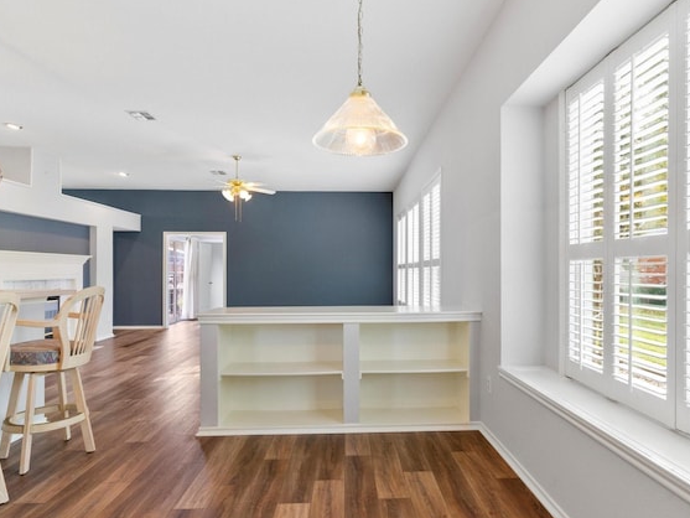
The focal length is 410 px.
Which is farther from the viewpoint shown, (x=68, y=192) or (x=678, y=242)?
(x=68, y=192)

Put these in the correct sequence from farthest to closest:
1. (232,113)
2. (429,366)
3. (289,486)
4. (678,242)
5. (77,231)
(77,231), (232,113), (429,366), (289,486), (678,242)

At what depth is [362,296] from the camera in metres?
8.29

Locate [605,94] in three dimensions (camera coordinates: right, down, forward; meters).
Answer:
(1.23, -0.77, 1.91)

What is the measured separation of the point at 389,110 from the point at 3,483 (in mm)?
3968

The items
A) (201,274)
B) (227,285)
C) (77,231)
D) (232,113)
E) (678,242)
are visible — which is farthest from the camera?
(201,274)

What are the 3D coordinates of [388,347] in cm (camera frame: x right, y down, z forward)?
(35, 71, 324)

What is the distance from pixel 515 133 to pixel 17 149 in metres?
6.21

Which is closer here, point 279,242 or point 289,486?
point 289,486

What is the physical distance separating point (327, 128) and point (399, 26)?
1459mm

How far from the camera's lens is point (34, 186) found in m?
5.64

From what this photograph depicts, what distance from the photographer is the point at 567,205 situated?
7.36 ft

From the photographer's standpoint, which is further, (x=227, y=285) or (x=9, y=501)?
(x=227, y=285)

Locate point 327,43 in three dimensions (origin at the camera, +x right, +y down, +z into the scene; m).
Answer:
(-0.12, -1.52, 2.95)

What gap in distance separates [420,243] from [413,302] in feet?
3.55

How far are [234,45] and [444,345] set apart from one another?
108 inches

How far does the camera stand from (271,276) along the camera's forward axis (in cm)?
832

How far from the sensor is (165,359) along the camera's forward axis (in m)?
5.51

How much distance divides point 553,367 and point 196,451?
91.2 inches

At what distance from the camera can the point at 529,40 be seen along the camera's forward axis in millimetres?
2156

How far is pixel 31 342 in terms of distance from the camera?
273cm

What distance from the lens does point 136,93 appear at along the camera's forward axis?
3850mm

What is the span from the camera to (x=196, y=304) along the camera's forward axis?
10629 millimetres
